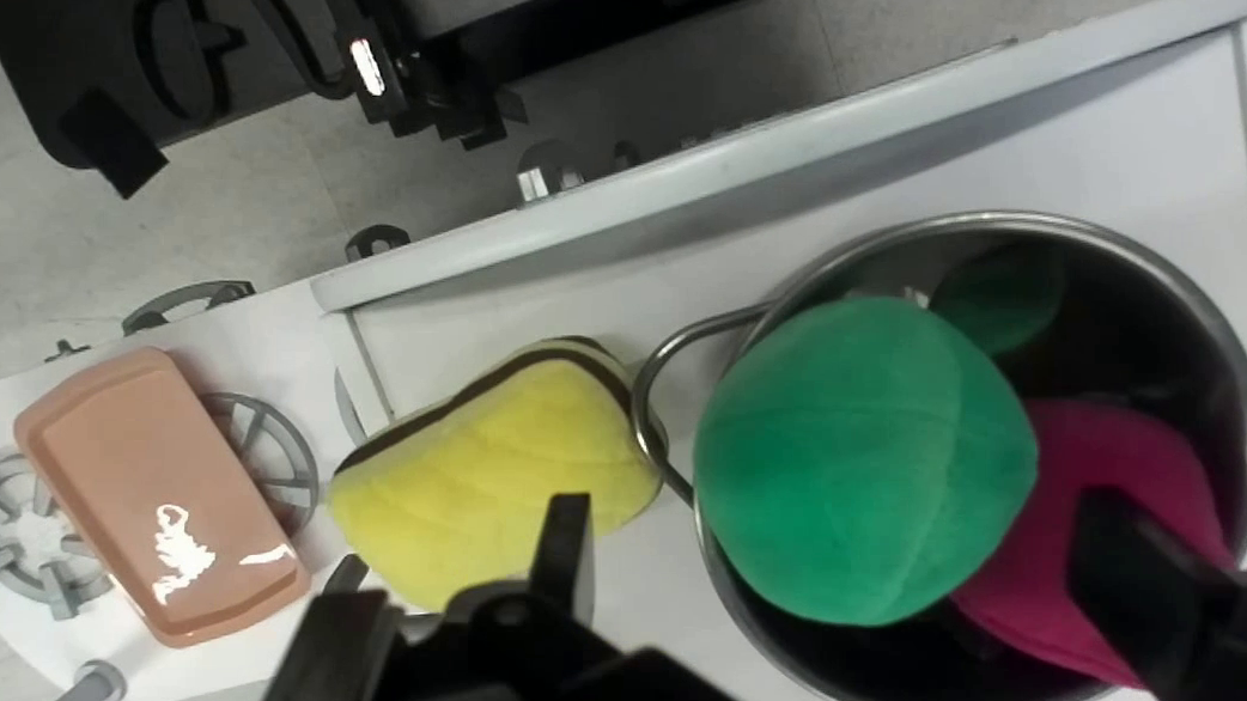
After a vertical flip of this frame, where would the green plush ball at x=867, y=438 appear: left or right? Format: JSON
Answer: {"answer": "right"}
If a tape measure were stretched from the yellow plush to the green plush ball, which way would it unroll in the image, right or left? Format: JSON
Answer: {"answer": "right"}
